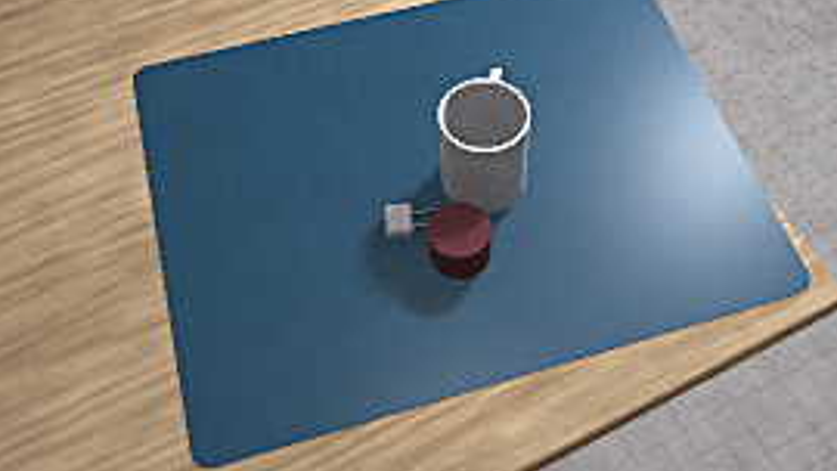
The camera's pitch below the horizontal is 59°.
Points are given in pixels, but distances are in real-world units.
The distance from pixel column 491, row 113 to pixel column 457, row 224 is 10.8cm.
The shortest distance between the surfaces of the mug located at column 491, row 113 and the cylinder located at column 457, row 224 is 1.4cm.
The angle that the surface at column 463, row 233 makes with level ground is 0°.
